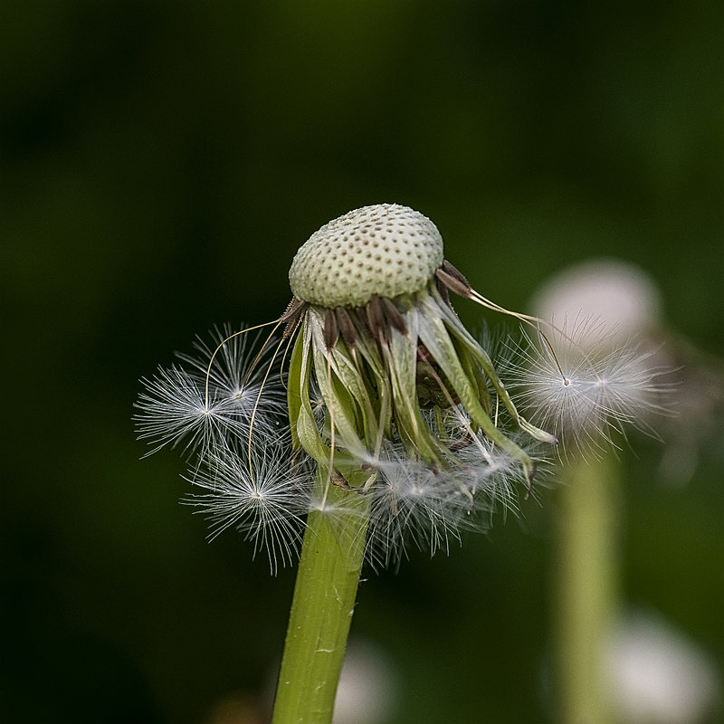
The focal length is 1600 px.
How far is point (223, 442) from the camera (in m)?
0.128
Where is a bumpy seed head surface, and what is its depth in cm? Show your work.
Pixel: (366, 256)
Edge pixels: (289, 280), (441, 236)
Size in the image = sqrt((441 - 289)^2 + (280 - 236)^2) = 158 px
True size: about 1.1 cm
Depth = focal length * true size / size in the image = 1600 * 1.1 / 158 = 11.1 cm
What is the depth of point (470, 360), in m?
0.114
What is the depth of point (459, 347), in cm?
11.4
